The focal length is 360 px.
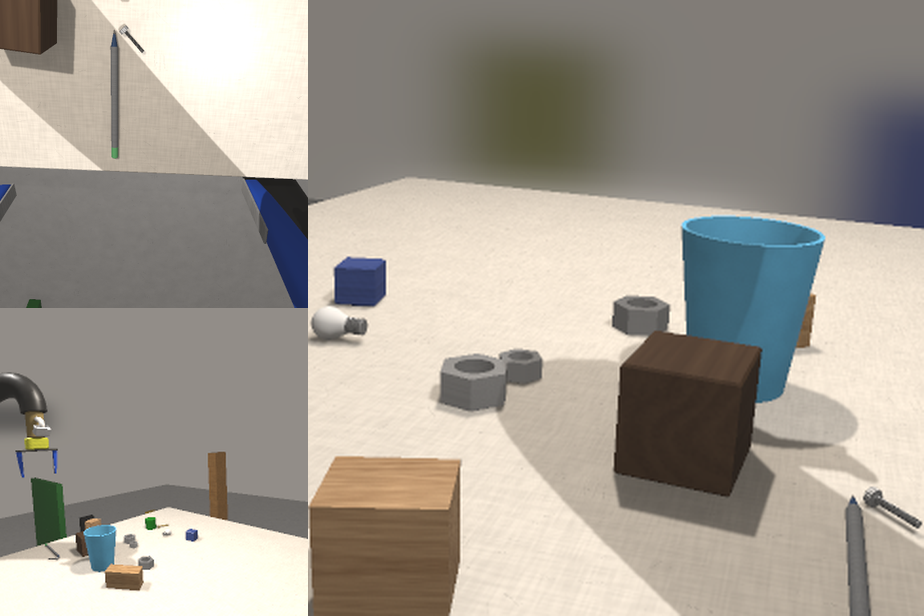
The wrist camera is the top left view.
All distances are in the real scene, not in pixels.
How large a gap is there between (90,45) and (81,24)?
0.071 ft

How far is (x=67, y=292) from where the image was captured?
171.8 centimetres

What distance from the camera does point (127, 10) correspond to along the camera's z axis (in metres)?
0.353

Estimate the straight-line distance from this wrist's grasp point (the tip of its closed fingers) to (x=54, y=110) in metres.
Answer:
0.291

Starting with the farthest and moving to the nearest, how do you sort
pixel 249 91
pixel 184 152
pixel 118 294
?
1. pixel 118 294
2. pixel 184 152
3. pixel 249 91

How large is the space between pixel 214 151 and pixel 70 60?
0.192 metres

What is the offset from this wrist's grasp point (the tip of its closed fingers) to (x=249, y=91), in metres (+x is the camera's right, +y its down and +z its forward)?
(0.115, -0.081, 0.256)

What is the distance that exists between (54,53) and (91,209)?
3.897ft

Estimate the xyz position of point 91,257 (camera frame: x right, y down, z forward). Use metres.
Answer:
(-0.283, 0.473, 1.620)

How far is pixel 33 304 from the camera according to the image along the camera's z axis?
5.605 ft

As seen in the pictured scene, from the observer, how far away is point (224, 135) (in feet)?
1.358

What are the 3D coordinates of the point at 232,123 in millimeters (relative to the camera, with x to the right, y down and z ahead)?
(90, -36, 407)

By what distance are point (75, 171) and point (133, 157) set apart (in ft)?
3.385

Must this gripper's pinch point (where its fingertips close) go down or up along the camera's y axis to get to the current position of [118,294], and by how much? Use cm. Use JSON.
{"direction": "down", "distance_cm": 66.6}

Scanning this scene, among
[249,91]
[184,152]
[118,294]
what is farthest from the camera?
[118,294]

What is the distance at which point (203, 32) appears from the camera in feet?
1.190

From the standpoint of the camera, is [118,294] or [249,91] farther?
[118,294]

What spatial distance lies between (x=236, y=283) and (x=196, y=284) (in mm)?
191

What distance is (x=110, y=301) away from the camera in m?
1.745

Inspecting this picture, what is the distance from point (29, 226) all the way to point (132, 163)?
125.9 cm

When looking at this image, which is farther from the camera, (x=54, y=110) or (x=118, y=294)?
(x=118, y=294)

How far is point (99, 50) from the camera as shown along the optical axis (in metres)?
0.371

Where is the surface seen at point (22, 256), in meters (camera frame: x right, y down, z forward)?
(-0.598, 0.463, 1.616)

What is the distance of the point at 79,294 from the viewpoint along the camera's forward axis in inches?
67.84

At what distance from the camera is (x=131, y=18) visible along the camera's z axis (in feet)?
1.170

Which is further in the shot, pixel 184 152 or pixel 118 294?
pixel 118 294

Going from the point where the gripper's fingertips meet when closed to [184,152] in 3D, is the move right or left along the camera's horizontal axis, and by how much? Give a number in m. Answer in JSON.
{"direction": "right", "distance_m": 0.046}
